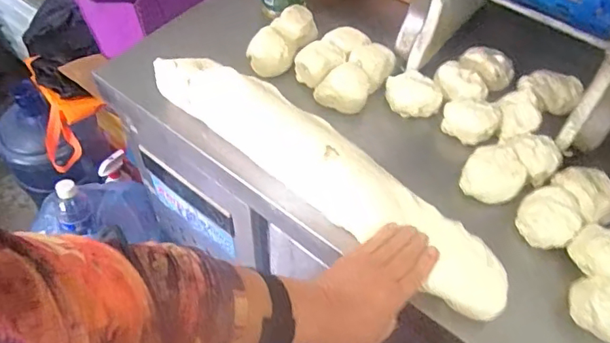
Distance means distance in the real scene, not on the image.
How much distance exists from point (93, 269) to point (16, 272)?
0.221ft

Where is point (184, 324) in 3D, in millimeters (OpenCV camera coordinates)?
(-82, 104, 353)

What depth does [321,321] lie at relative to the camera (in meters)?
0.453

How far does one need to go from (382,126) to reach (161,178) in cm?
36.0

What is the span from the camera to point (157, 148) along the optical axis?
0.777 m

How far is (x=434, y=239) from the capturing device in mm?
552

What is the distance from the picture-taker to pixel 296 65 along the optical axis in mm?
722

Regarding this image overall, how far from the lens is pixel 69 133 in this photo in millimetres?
1188

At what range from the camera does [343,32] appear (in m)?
0.737

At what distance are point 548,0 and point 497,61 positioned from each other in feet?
0.315

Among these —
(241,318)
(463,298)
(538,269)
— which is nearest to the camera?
(241,318)

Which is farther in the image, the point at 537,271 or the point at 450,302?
the point at 537,271

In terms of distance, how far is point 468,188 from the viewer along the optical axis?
61.7cm

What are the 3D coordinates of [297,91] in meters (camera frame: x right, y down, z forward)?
(-0.011, -0.114, 0.747)

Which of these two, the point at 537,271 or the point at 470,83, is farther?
the point at 470,83

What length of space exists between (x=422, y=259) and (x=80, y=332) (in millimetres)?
351

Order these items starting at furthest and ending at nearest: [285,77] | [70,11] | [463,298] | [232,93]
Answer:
[70,11] → [285,77] → [232,93] → [463,298]

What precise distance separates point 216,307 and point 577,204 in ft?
1.436

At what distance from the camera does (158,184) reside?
0.870 m

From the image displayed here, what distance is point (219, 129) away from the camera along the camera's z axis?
2.137 feet

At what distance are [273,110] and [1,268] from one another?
42.6 centimetres

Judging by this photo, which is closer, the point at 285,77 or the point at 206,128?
the point at 206,128

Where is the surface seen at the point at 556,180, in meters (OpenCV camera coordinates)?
(0.299, 0.011, 0.617)
